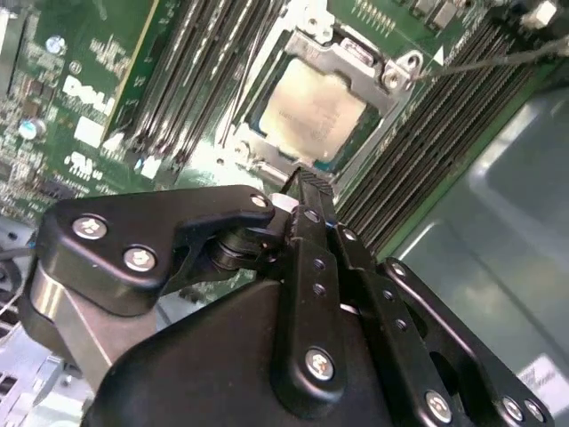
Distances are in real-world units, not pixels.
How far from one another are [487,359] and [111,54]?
196 mm

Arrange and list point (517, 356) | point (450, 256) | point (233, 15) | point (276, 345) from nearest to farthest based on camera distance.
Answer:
point (276, 345) → point (517, 356) → point (233, 15) → point (450, 256)

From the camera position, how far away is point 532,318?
0.130 metres

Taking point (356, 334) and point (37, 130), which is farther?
point (37, 130)

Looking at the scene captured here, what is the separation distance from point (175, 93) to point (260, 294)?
0.421 ft

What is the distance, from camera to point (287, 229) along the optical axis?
0.122 meters

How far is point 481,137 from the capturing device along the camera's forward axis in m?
0.189

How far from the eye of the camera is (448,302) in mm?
169

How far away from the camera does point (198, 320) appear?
7.0 centimetres

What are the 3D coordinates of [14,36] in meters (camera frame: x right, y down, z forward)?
(-0.124, -0.080, 0.160)

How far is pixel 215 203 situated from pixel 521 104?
0.172 metres

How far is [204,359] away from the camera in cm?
6.2

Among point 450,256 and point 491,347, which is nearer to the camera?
point 491,347

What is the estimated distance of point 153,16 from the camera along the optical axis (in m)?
0.134

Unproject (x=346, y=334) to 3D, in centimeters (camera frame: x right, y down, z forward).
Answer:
(1.5, 3.0, 8.6)

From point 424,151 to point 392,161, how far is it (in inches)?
0.70

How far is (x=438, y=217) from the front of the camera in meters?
0.202
